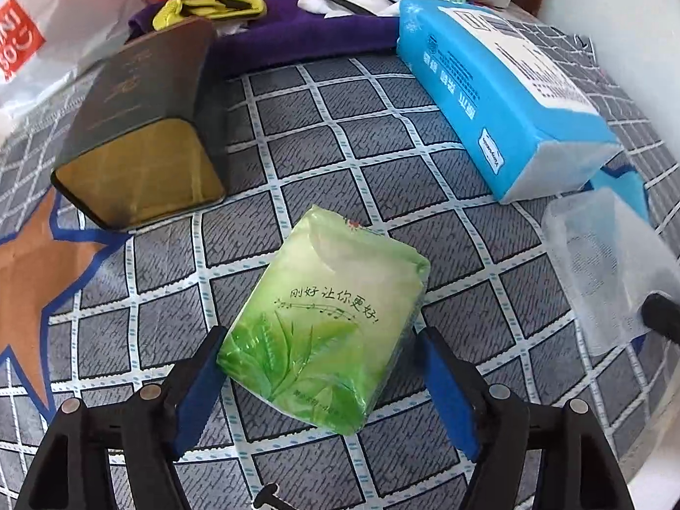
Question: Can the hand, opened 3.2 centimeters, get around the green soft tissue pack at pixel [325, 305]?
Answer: no

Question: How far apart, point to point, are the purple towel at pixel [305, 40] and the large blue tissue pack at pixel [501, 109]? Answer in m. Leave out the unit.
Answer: 0.147

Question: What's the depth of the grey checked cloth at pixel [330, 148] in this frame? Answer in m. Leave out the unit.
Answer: 0.161

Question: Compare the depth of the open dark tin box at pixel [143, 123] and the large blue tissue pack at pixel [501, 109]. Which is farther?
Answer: large blue tissue pack

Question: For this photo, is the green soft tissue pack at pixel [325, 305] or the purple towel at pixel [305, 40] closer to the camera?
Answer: green soft tissue pack

